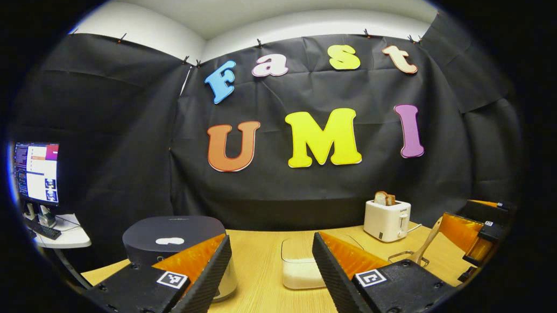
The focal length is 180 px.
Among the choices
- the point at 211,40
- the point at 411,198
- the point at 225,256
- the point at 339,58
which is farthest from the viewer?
the point at 211,40

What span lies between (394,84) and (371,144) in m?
0.387

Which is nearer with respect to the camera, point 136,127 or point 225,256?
point 225,256

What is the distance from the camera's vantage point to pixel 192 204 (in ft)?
2.717

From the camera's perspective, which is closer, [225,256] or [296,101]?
[225,256]

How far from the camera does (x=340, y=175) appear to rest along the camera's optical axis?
2.224ft

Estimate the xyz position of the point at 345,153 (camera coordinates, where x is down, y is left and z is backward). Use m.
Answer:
(-0.019, -0.282, -0.676)

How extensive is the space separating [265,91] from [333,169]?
22.47 inches

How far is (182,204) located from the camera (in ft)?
2.766

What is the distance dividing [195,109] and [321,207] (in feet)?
3.137

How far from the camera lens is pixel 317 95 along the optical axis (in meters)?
0.738

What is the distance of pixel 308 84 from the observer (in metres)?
0.763

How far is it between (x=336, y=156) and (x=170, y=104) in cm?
105.1

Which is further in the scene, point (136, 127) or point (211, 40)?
point (211, 40)

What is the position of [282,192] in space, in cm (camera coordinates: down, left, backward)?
(17.6, -1.9, -72.4)

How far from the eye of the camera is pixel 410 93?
595 millimetres

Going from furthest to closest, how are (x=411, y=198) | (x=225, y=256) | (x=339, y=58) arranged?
(x=339, y=58)
(x=411, y=198)
(x=225, y=256)

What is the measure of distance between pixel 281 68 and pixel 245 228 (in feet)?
3.184

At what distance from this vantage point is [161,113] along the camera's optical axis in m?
0.851

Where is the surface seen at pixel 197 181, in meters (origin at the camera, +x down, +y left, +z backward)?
(0.147, 0.429, -0.818)

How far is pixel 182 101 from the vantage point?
3.171 feet

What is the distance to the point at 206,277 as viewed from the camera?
0.070 m

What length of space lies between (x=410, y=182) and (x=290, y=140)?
0.601m
